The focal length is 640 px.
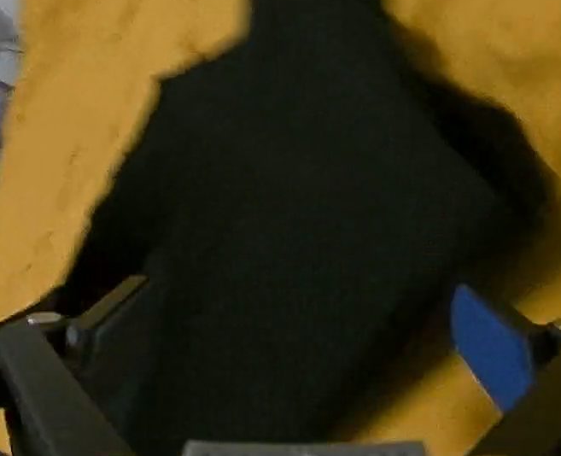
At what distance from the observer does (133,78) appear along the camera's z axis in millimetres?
839

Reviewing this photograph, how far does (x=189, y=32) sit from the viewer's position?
68.9 centimetres

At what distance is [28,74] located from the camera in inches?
61.64

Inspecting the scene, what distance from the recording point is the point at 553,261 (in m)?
0.203

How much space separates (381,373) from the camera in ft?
0.826

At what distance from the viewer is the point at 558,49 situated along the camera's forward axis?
0.226 metres
